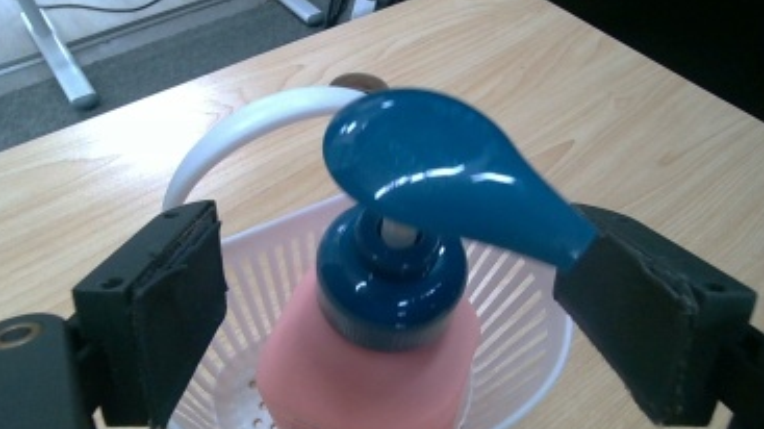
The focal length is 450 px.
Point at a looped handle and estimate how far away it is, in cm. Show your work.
Position in the image: (298, 105)
Edge pixels: (172, 179), (329, 85)
Apparent span = √((329 - 172)² + (179 - 85)²) = 183 px
Physical span ≈ 5.2 cm
Depth = focal length · physical span / apparent span = 450 · 5.2 / 183 = 12.8 cm
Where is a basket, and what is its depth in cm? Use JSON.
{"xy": [223, 423], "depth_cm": 20.4}
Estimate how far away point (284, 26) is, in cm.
152.0
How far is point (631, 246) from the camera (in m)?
0.081
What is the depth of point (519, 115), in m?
0.347
